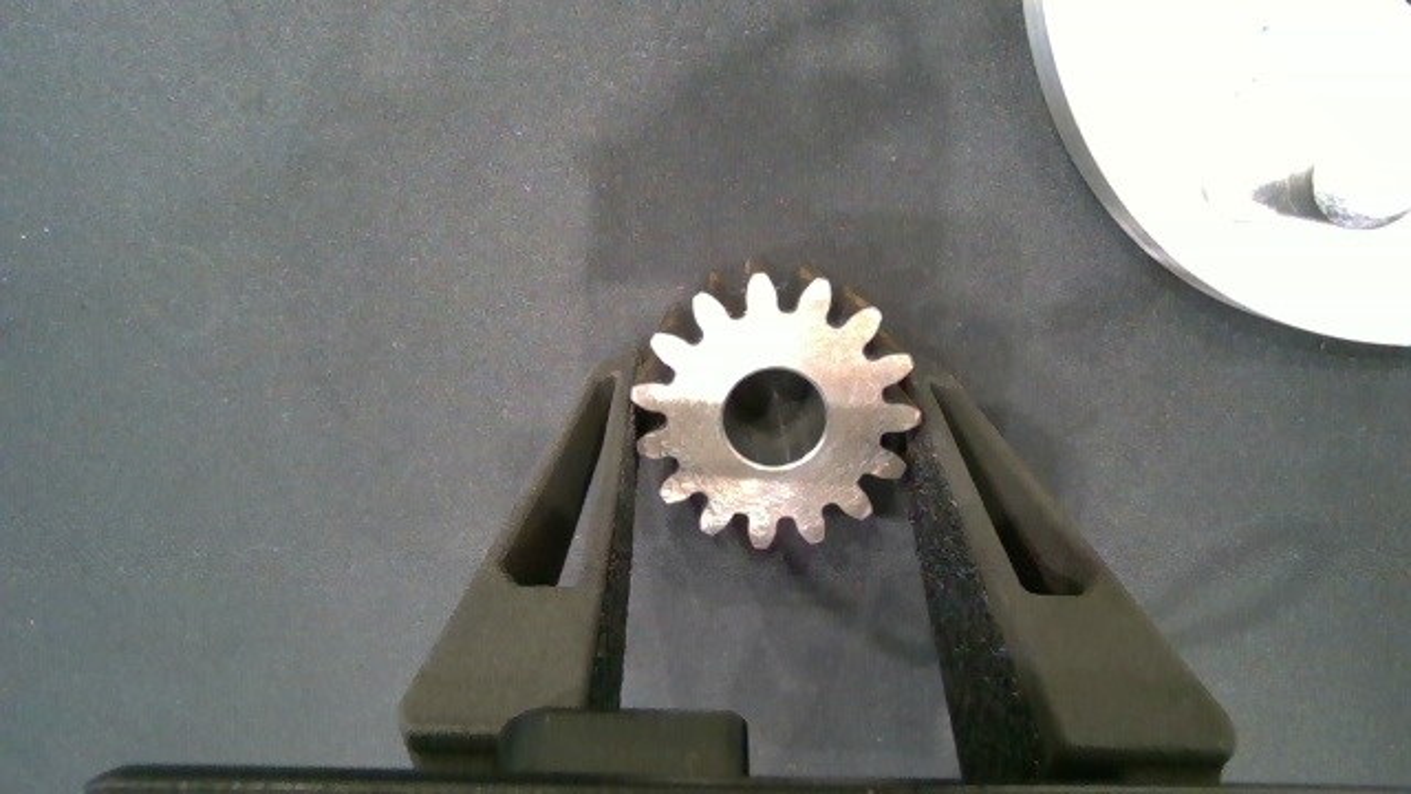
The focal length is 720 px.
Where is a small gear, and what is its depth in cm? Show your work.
Position in the image: (772, 404)
Edge pixels: (757, 274), (789, 519)
Size in the image = √((789 − 757)² + (519 − 274)²) = 247 px
True size ≈ 4.0 cm
Distance from the camera = focal length × true size / size in the image = 720 × 4.0 / 247 = 11.7 cm
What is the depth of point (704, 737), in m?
0.06
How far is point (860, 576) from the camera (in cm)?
14.0
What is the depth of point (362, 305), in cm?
12.8
